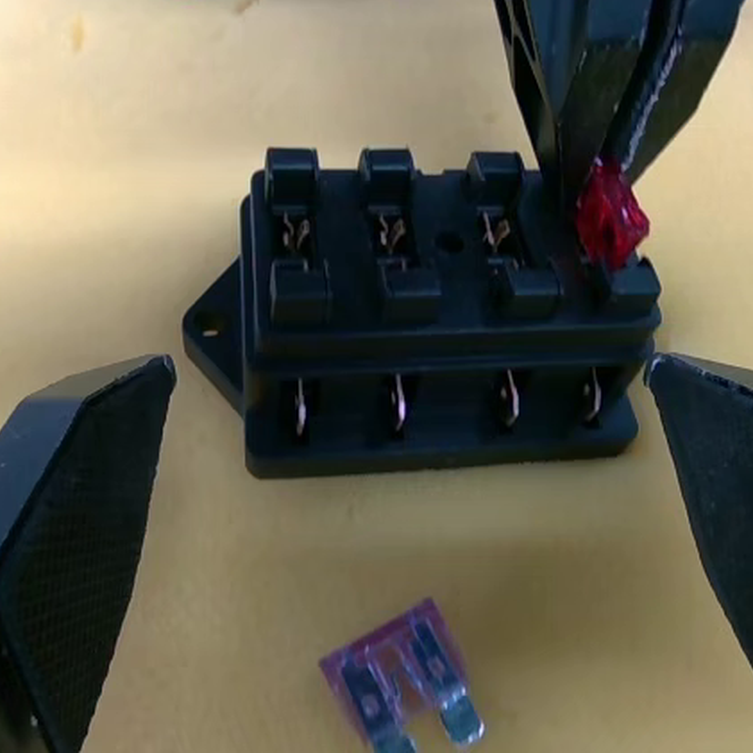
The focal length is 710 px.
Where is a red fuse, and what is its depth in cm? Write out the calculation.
Pixel: (614, 224)
Edge pixels: (578, 231), (634, 200)
Size in the image = √((634 − 578)² + (231 − 200)²) = 64 px
Physical size ≈ 1.0 cm
Depth = focal length × physical size / size in the image = 710 × 1.0 / 64 = 11.1 cm
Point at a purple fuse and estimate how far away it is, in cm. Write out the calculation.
Pixel: (403, 671)
Edge pixels: (351, 720), (460, 666)
Size in the image = √((460 − 351)² + (720 − 666)²) = 122 px
Physical size ≈ 1.8 cm
Depth = focal length × physical size / size in the image = 710 × 1.8 / 122 = 10.5 cm
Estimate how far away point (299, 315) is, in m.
0.106
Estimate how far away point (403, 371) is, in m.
0.111
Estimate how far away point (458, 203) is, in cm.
12.1
